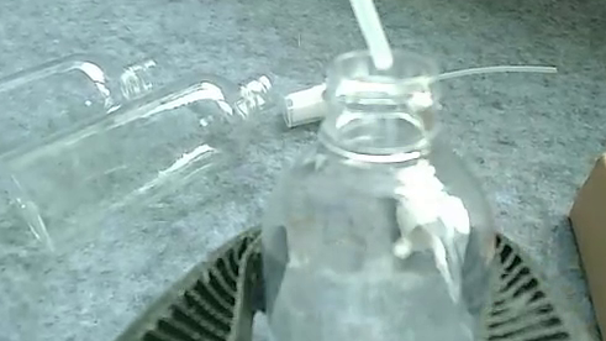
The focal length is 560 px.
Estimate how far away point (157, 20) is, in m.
0.324
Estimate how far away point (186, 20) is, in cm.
32.7
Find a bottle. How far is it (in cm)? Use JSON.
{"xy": [175, 135], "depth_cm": 26.4}
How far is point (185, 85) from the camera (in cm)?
28.8
